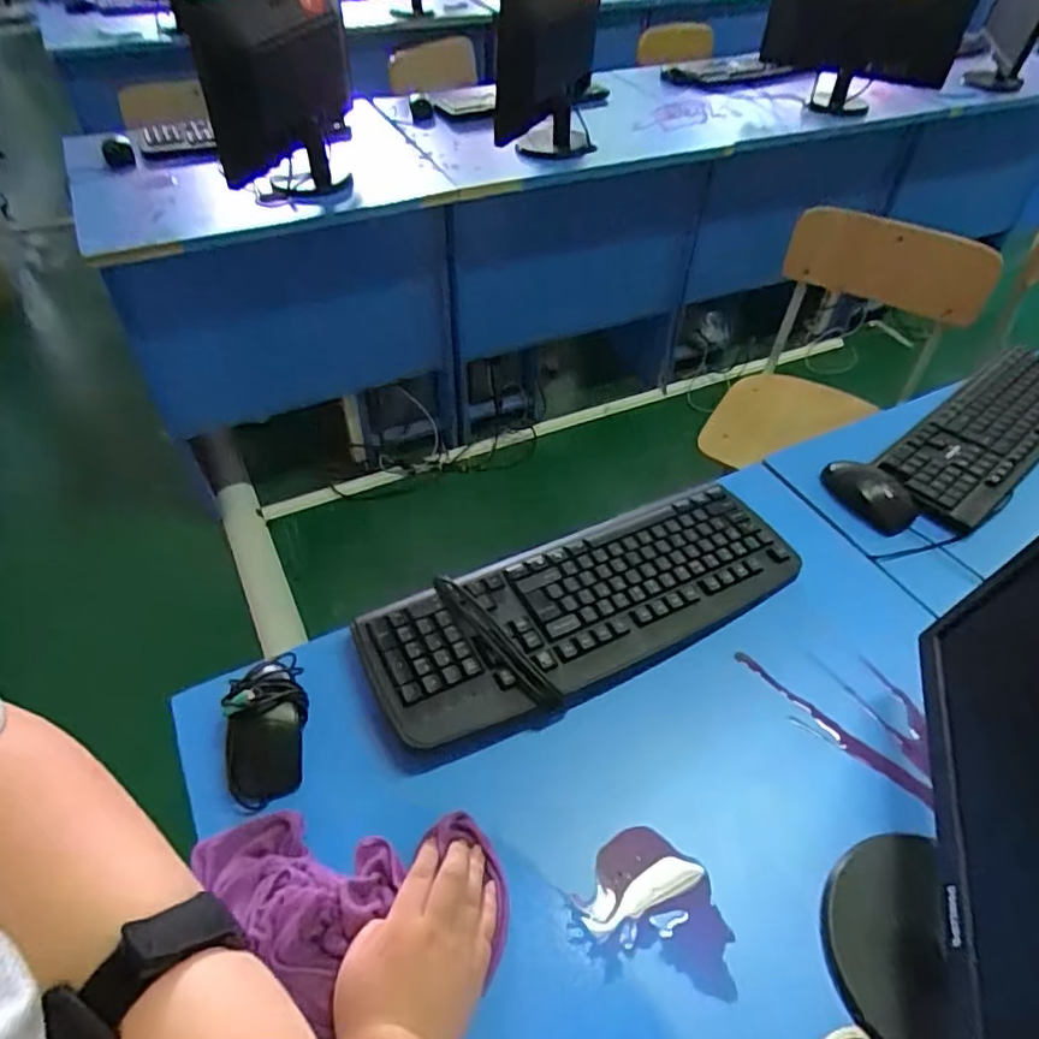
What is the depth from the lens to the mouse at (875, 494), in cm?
80.5
